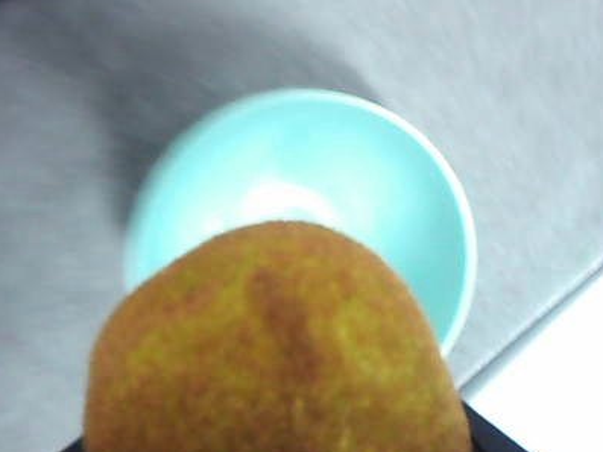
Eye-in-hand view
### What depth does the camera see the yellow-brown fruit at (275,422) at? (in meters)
0.081 m.

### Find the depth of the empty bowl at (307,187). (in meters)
0.292 m.

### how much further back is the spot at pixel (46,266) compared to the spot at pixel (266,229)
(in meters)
0.181 m.

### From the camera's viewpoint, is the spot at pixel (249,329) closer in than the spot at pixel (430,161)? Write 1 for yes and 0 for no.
1

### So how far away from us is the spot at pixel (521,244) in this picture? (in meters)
0.313 m.

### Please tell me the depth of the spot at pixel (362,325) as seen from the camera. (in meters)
0.088 m.

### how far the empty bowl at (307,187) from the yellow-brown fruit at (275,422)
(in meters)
0.215 m.

